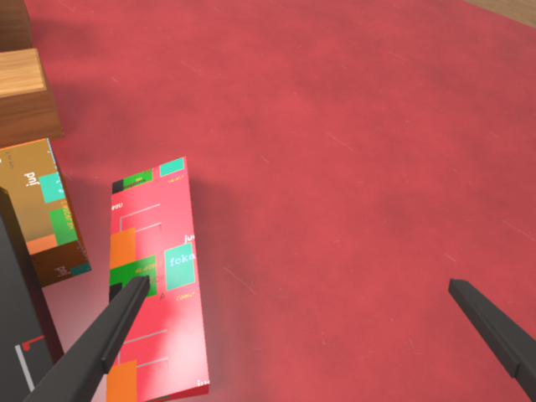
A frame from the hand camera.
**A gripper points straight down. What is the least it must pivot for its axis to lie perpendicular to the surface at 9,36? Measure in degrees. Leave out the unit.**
90

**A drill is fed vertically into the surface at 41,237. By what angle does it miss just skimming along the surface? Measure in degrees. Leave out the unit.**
90

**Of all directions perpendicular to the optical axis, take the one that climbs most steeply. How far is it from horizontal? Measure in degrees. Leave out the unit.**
37

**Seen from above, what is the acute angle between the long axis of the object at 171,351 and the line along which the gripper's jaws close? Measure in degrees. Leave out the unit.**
79

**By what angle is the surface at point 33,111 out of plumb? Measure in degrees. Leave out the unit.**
0

